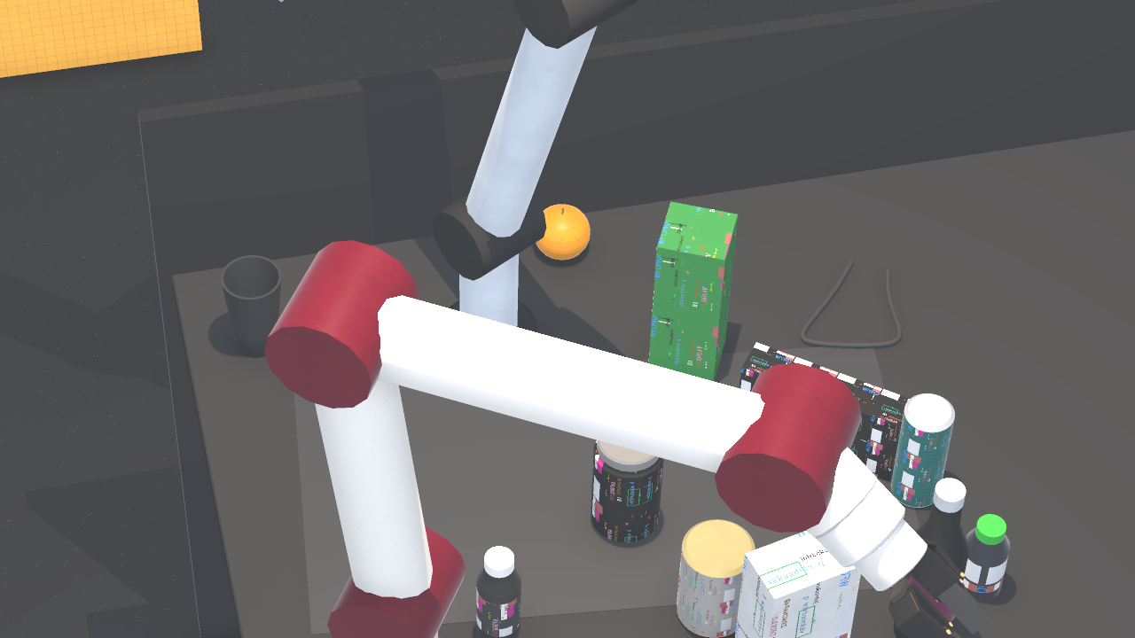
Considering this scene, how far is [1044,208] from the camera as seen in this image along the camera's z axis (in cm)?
335.5

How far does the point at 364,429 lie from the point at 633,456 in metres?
0.470

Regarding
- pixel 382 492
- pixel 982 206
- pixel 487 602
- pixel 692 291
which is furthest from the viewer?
pixel 982 206

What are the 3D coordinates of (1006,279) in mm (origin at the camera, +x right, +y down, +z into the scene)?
(505, -45, 3277)

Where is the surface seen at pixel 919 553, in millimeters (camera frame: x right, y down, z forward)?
(303, 202, 2448)

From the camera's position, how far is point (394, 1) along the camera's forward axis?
4.853 metres

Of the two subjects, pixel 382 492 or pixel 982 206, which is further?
pixel 982 206

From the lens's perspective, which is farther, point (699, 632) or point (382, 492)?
point (699, 632)

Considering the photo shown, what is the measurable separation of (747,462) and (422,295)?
89.9 centimetres

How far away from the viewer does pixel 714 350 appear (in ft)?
10.195

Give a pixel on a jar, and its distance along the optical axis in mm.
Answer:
(625, 492), 2936 mm

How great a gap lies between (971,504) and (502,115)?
0.675 m

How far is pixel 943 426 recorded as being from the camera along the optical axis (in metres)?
2.952

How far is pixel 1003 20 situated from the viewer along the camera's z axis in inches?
134.05

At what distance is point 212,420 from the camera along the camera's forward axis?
122.23 inches

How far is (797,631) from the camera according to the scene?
9.242 ft

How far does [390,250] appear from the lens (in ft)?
10.769

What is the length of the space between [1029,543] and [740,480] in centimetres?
69.1
